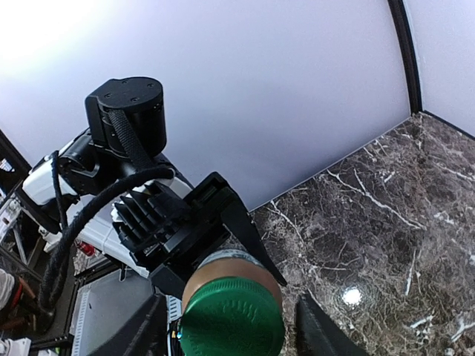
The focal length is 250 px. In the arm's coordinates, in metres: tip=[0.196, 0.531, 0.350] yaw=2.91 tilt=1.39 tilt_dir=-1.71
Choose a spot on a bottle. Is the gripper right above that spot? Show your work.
Bottle: pixel (231, 300)
Where the gripper would land: (231, 307)
Error right in the image: about 0.007 m
Error up in the image: about -0.003 m
Image right, in the arm's axes = (cos(yaw), sin(yaw)) = (cos(2.91), sin(2.91)) = (-0.973, 0.230)
Image up, in the arm's axes = (-sin(yaw), cos(yaw)) = (-0.230, -0.973)
Move = error right * image right + error up * image up = 0.007 * (-0.973, 0.230) + (-0.003) * (-0.230, -0.973) = (-0.006, 0.005) m
New position = tip + move = (0.196, 0.531) + (-0.006, 0.005) = (0.190, 0.536) m
Length of the move = sqrt((-0.006)^2 + 0.005^2) = 0.008 m
Lined up (within 0.02 m)? 0.008 < 0.02, so yes
